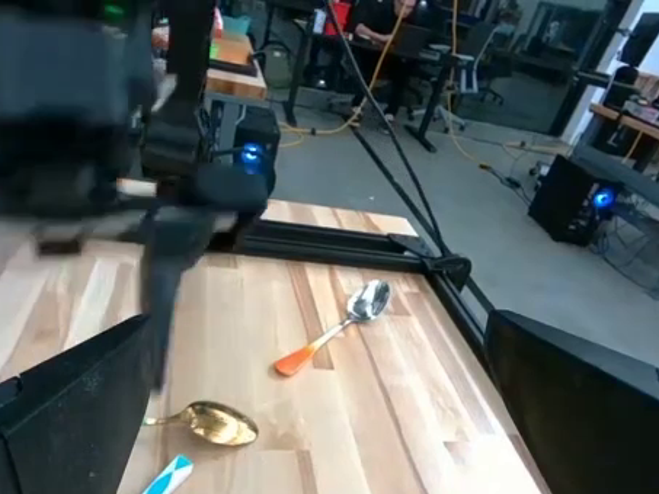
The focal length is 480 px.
1. how much further forward from the jaw tips to the gold spoon seen at [214, 420]
Roughly is fine.
Approx. 23 centimeters
2. What lateral offset separates the gold spoon seen at [214, 420] from the gripper's fingertips? Roughly is fine.
Left by 7 centimeters
3. Vertical offset of the gold spoon seen at [214, 420] w.r.t. gripper axis, gripper frame. Roughly is fine.
Down by 21 centimeters
